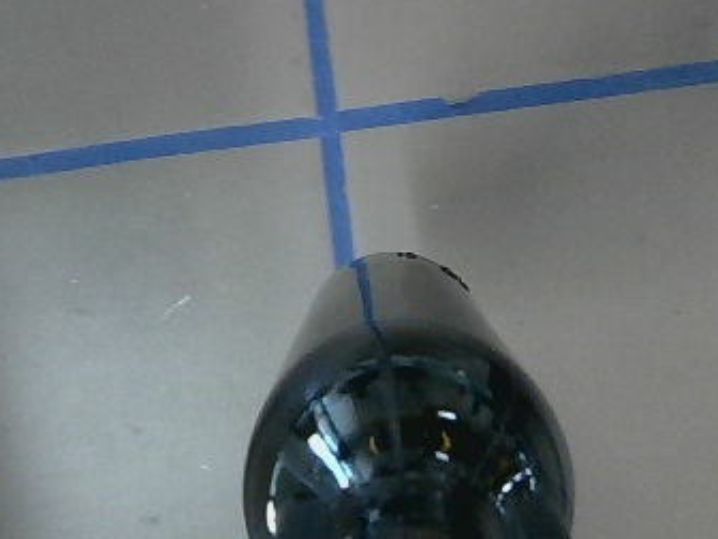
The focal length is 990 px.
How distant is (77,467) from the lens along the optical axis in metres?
0.493

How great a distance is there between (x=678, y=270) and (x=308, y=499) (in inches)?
12.31

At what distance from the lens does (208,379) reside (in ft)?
1.584

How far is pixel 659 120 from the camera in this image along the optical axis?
45.3cm

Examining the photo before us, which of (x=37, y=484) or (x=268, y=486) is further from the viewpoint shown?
(x=37, y=484)

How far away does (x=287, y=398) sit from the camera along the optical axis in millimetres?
214

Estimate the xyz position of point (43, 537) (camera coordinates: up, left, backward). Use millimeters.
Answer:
(-133, 157, -501)

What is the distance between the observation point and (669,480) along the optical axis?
48.4 centimetres

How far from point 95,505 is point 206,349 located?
0.320 feet

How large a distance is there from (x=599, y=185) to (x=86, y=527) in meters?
0.300

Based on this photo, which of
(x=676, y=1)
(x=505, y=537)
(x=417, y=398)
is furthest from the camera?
(x=676, y=1)

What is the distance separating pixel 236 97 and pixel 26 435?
0.196 meters

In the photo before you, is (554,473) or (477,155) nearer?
(554,473)

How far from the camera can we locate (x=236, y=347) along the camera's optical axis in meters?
0.480

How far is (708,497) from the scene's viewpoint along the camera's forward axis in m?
0.485

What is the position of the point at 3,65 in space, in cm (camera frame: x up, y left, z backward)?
(9.6, 16.8, -45.9)

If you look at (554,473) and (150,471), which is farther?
(150,471)

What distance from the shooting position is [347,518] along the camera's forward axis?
0.177 m

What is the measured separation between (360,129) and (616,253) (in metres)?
0.134

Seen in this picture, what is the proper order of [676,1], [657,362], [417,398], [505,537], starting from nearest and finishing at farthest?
[505,537] < [417,398] < [676,1] < [657,362]

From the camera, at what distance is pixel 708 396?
476mm

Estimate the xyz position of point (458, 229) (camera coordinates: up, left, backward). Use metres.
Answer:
(0.019, -0.047, -0.466)

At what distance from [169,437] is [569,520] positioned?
0.308m
